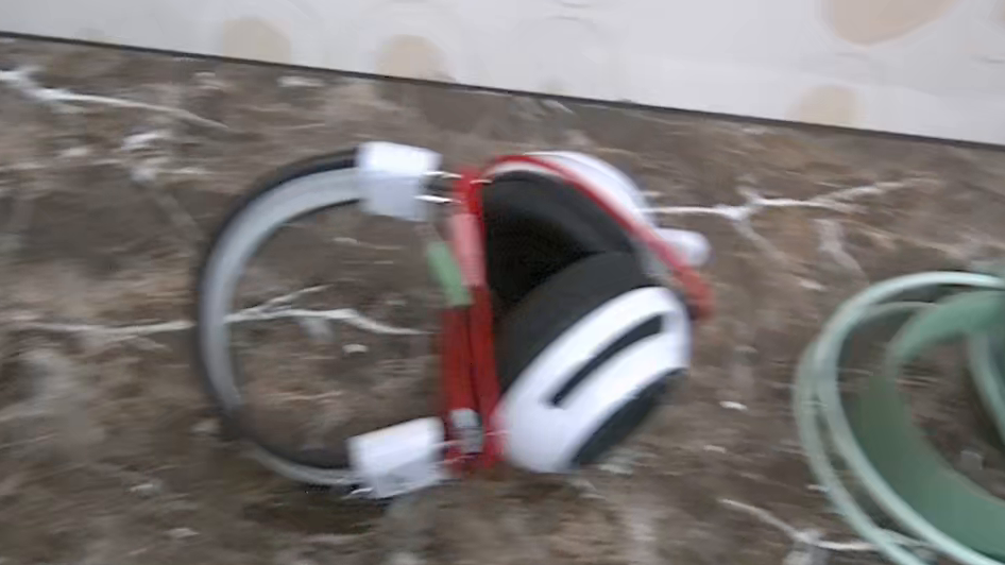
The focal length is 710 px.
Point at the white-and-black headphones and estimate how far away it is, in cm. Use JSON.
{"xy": [563, 342], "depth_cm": 27.8}
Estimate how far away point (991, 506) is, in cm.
32.4
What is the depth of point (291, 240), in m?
0.409
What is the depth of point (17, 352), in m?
0.344
